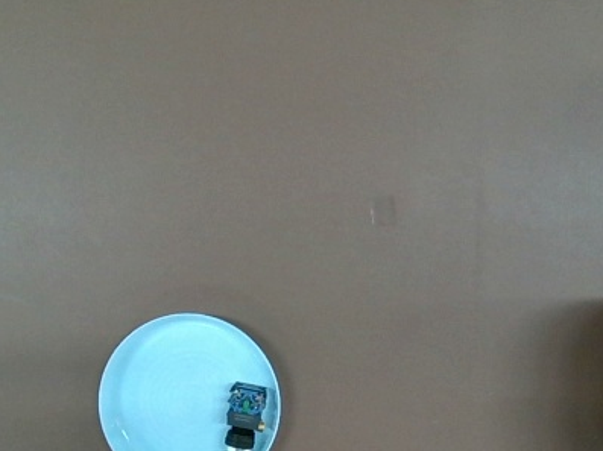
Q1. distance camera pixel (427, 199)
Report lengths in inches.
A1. 23.5

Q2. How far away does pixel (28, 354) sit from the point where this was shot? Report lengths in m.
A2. 0.600

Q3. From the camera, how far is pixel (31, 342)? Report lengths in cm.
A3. 60.1

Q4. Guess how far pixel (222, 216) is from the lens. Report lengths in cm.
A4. 60.2

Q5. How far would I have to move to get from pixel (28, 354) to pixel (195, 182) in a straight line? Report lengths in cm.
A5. 25.1

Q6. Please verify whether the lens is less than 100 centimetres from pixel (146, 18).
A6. yes

